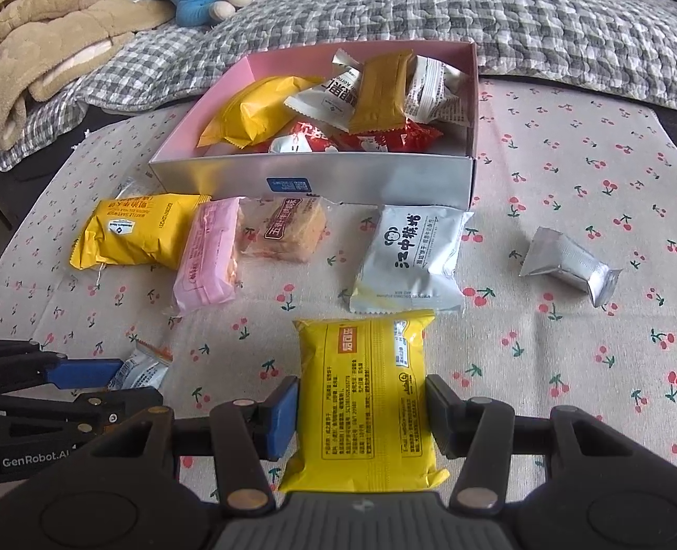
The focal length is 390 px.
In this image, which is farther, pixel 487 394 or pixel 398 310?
pixel 398 310

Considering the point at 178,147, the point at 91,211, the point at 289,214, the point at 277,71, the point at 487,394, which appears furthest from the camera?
the point at 277,71

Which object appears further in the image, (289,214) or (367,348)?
(289,214)

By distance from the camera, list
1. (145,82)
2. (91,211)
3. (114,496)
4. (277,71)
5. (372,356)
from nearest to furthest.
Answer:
(114,496) < (372,356) < (91,211) < (277,71) < (145,82)

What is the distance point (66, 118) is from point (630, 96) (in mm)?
841

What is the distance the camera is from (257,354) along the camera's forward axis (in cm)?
21.2

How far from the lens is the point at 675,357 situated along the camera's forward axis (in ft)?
0.505

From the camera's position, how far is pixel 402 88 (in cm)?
26.0

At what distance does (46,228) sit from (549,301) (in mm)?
514

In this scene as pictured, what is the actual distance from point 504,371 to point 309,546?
0.523 ft

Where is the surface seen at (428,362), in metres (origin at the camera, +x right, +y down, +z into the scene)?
(0.045, 0.044, 0.190)

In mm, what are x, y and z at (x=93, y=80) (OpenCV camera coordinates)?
(-406, -324, 489)

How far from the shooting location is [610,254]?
8.01 inches

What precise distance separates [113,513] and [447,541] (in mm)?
52

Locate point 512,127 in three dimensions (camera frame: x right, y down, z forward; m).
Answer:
(0.146, -0.128, 0.292)

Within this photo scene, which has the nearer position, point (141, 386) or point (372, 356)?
point (372, 356)

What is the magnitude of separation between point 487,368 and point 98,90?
25.51 inches

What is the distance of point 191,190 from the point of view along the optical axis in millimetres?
299

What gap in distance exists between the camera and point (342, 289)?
0.227 metres

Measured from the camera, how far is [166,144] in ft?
0.981

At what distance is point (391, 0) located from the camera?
37.7 centimetres

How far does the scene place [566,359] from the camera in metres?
0.173

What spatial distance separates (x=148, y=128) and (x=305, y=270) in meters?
0.362
